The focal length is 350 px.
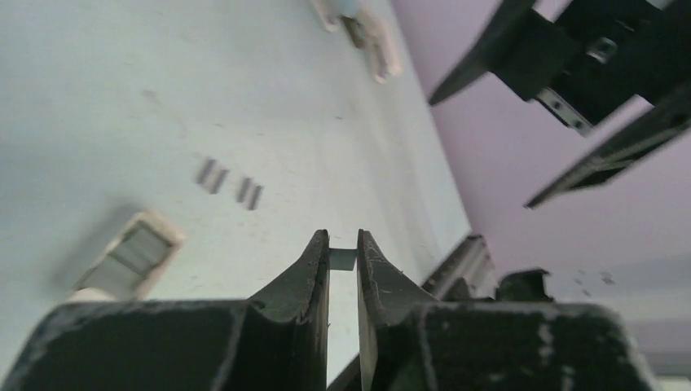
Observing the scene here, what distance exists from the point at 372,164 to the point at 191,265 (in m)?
0.30

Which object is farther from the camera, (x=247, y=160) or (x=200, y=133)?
(x=247, y=160)

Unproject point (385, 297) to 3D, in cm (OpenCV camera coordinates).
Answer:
(0.9, 2.2, 7.8)

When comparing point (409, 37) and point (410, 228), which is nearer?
point (410, 228)

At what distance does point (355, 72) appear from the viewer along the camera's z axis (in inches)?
20.45

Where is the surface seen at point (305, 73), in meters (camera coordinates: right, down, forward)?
(-0.050, -0.146, 0.413)

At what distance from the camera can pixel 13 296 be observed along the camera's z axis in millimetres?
165

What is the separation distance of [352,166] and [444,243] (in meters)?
0.27

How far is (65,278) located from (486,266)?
0.74m

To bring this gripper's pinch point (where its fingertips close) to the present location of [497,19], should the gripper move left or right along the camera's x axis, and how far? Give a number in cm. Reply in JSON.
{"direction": "right", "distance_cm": 9.5}

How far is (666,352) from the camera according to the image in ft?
2.12

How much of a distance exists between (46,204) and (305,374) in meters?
0.20

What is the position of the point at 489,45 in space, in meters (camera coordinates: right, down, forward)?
(0.088, -0.095, 0.216)

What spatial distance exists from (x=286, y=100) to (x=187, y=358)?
0.36 meters

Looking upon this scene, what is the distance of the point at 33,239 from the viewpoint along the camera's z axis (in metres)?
0.18

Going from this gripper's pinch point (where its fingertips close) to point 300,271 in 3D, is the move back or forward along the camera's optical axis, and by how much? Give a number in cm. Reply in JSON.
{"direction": "back", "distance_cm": 5.2}

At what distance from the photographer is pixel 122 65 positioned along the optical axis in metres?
0.24

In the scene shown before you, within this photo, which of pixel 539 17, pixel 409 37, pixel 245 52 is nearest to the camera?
pixel 539 17

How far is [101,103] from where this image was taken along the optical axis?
219 millimetres

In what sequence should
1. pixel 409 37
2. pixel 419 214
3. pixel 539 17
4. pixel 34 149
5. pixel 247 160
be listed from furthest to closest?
pixel 409 37 → pixel 419 214 → pixel 247 160 → pixel 539 17 → pixel 34 149

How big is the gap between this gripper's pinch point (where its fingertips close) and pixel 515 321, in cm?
11.9

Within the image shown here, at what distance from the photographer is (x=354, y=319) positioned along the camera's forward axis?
0.36 meters

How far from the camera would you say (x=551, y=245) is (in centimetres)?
72.0

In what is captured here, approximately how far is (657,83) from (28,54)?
361mm

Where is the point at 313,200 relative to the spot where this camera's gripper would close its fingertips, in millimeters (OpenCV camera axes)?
(-33, -14, 211)

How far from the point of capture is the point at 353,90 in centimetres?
49.7

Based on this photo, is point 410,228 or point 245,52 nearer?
point 245,52
